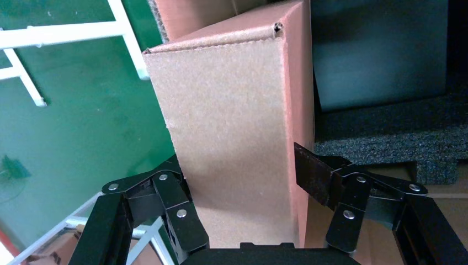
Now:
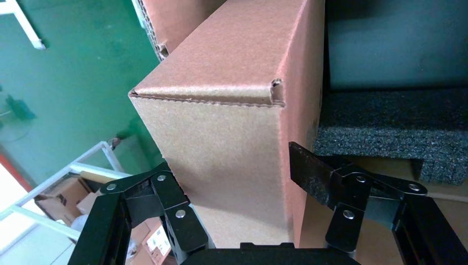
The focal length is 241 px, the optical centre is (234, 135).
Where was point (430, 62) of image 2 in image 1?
[404, 78]
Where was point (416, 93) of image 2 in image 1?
[398, 105]
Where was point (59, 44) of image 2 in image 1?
[60, 101]
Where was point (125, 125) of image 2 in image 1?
[123, 174]
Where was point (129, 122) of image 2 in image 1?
[127, 170]
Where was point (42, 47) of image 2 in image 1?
[43, 104]
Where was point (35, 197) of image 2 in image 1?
[27, 259]
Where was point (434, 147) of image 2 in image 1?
[423, 148]
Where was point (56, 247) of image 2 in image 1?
out of view
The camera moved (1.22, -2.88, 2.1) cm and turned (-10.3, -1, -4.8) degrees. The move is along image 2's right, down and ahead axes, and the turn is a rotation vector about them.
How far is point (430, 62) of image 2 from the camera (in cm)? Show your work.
Match in image 1: (404, 78)
Lens distortion: small
Without the rotation = (404, 78) rotated by (10.3, 1, 4.8) degrees = (427, 45)
Disparity in y = 45 - 62 = -17 px
Pixels from centre = 45 - 135 = -90 px
Depth = (focal length * move down - pixels from centre * move ahead) / disparity = (241 * (-2.88) - (-90) * 2.1) / (-17) = (-694.08 - (-189)) / (-17) = -505.08 / (-17) = 29.7 cm
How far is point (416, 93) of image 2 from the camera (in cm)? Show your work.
Match in image 1: (398, 105)
Lens distortion: small
Without the rotation = (398, 105) rotated by (10.3, 1, 4.8) degrees = (414, 74)
Disparity in y = 74 - 93 = -19 px
Pixels from centre = 74 - 135 = -61 px
Depth = (focal length * move down - pixels from centre * move ahead) / disparity = (241 * (-2.88) - (-61) * 2.1) / (-19) = (-694.08 - (-128.1)) / (-19) = -565.98 / (-19) = 29.8 cm
